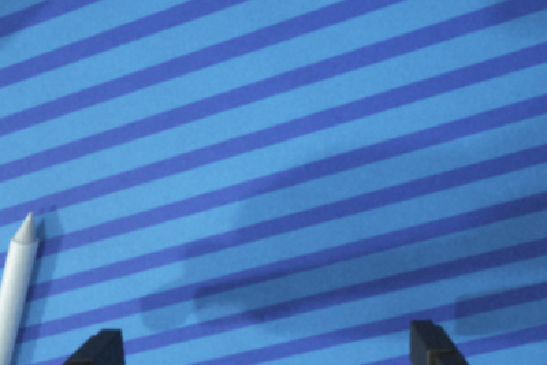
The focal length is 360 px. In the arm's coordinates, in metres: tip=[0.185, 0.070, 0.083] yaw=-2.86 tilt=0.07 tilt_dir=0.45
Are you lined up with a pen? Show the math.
Pen: at (3, 332)
Spot straight below the gripper: (272, 322)
Offset right in the picture ≈ -0.115 m
Offset up in the picture ≈ 0.000 m
Picture right, in the arm's axes = (cos(yaw), sin(yaw)) = (cos(-2.86), sin(-2.86)) = (-0.961, -0.278)
Picture up, in the arm's axes = (-sin(yaw), cos(yaw)) = (0.278, -0.961)
Move = offset right · picture right + offset up · picture up = -0.115 · (-0.961, -0.278) + 0.000 · (0.278, -0.961) = (0.111, 0.032) m
Goal = tip + move = (0.185, 0.070) + (0.111, 0.032) = (0.296, 0.102) m
Length of the move = √(0.111² + 0.032²) = 0.116 m
Lined up (within 0.02 m)? 0.116 ≥ 0.02, so no
